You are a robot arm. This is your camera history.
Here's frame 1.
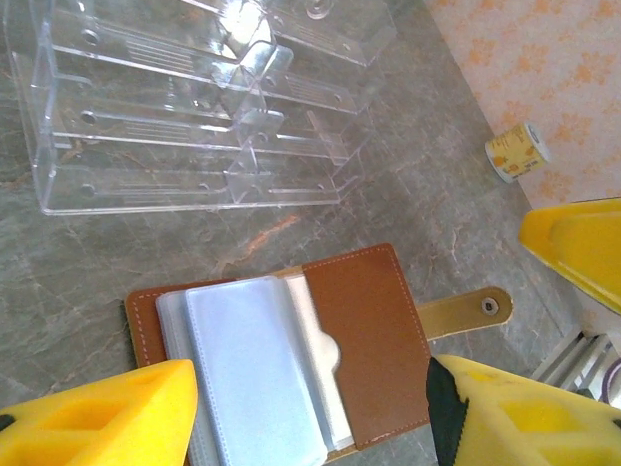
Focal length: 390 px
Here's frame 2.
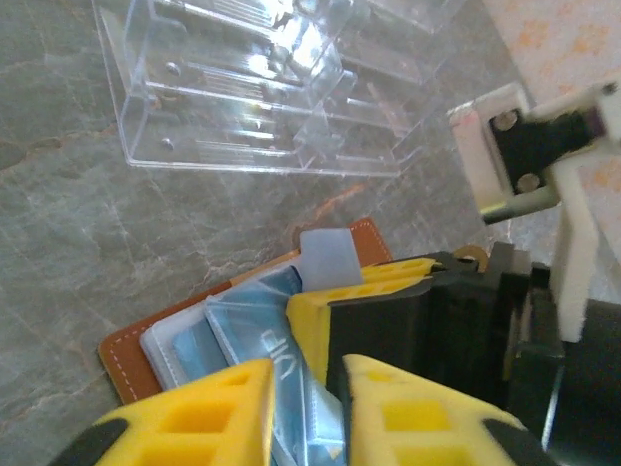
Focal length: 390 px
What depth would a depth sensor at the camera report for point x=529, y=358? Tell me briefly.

That's 9.7 centimeters.

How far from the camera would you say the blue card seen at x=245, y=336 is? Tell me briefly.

I'd estimate 15.8 centimeters.

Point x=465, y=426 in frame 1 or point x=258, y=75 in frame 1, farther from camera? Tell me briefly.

That would be point x=258, y=75 in frame 1.

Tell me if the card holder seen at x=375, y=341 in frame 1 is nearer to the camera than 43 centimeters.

yes

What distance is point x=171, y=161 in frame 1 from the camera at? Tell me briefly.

It's 21.9 centimeters away.

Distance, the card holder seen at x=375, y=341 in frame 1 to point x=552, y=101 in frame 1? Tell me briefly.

Roughly 63.7 centimeters.

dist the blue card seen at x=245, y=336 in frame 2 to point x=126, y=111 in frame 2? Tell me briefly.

Just about 11.3 centimeters.

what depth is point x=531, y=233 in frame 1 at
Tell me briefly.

Roughly 18.1 centimeters from the viewpoint.

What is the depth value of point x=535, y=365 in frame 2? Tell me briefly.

It's 9.6 centimeters away.

